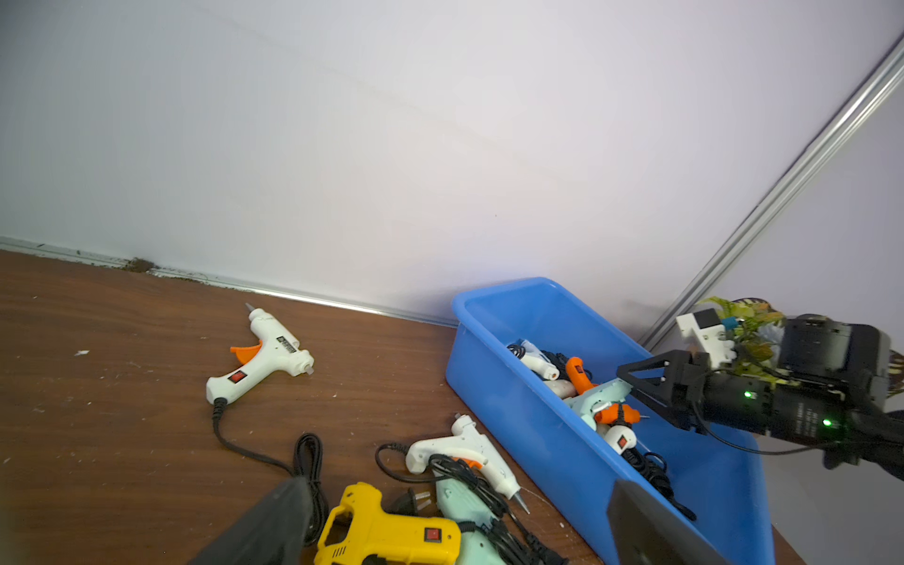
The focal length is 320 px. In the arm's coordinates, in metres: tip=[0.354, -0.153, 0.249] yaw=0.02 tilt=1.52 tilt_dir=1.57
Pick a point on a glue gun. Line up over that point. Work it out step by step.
Glue gun: pixel (278, 354)
Spot straight below the gripper: below the image
Error right in the image ≈ -0.134 m
Error up in the image ≈ 0.239 m
Image right, in the arm's axes = (cos(yaw), sin(yaw)) = (cos(0.02), sin(0.02)) = (1.000, 0.020)
Image up, in the arm's axes = (-sin(yaw), cos(yaw)) = (-0.020, 1.000)
Move = error right × image right + error up × image up = -0.134 × (1.000, 0.020) + 0.239 × (-0.020, 1.000) = (-0.139, 0.236) m
Goal = tip + move = (0.354, -0.153) + (-0.139, 0.236) = (0.215, 0.083) m
Length of the move = √((-0.139)² + 0.236²) = 0.274 m
Already lined up (within 0.02 m)? 0.274 ≥ 0.02, so no
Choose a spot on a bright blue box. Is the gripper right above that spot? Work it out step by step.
Bright blue box: pixel (560, 452)
Spot straight below the gripper: below the image
Error right in the image ≈ 0.191 m
Error up in the image ≈ 0.167 m
Image right, in the arm's axes = (cos(yaw), sin(yaw)) = (cos(0.02), sin(0.02)) = (1.000, 0.020)
Image up, in the arm's axes = (-sin(yaw), cos(yaw)) = (-0.020, 1.000)
Move = error right × image right + error up × image up = 0.191 × (1.000, 0.020) + 0.167 × (-0.020, 1.000) = (0.188, 0.171) m
Goal = tip + move = (0.354, -0.153) + (0.188, 0.171) = (0.542, 0.018) m
Length of the move = √(0.188² + 0.171²) = 0.254 m
Lined up (within 0.02 m)? 0.254 ≥ 0.02, so no
